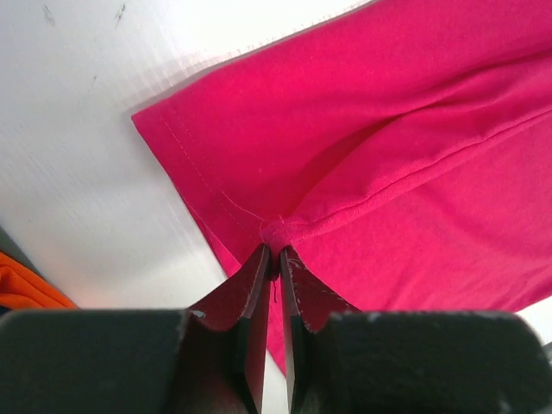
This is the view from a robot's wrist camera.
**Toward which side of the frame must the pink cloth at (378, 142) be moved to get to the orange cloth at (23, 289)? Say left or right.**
left

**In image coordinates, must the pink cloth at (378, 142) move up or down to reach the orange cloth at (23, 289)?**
down

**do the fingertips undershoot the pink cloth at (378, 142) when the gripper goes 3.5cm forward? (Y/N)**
Y.

